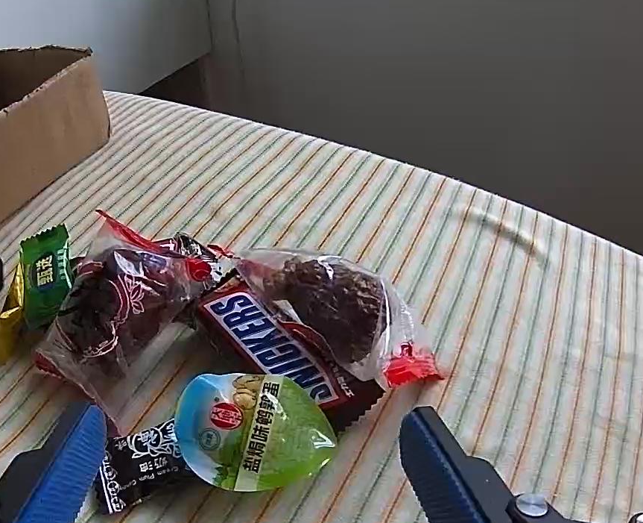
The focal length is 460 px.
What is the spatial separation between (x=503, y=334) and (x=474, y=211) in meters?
0.078

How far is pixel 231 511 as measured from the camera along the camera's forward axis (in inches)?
5.16

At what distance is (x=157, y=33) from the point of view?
602 mm

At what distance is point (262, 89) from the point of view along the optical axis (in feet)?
2.393

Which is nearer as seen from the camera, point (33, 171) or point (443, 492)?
point (443, 492)

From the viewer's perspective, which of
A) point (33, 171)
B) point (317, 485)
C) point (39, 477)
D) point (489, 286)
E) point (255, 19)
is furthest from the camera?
point (255, 19)

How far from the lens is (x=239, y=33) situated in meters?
0.671

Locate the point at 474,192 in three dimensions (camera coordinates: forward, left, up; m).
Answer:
(0.249, -0.087, 0.039)

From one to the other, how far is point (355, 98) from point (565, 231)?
1.628 ft

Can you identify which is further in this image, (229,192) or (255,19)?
(255,19)

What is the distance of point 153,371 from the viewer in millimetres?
166

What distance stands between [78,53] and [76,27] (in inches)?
12.41

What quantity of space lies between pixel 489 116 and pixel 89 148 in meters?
0.520

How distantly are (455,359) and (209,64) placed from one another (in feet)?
2.397

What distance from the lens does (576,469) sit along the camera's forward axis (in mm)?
143

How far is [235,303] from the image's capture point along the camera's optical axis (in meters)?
0.165

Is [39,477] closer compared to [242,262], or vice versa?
[39,477]

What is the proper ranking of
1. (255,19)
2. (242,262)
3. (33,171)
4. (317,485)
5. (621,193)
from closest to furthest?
(317,485) → (242,262) → (33,171) → (621,193) → (255,19)

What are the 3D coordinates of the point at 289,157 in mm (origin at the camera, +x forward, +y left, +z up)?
(267, 18, 62)

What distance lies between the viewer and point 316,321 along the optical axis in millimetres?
151

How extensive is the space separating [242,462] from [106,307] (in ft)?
0.220

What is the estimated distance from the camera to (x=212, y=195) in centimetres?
23.9

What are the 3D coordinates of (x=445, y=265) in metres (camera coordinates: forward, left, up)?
(0.211, -0.059, -0.002)
